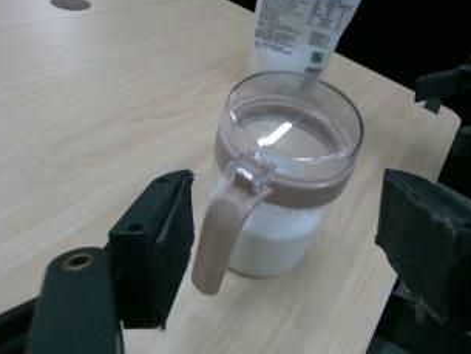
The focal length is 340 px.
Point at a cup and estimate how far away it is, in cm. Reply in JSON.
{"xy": [281, 113], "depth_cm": 21.0}
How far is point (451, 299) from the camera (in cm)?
7.1
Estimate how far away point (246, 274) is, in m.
0.23
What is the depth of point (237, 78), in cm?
41.4
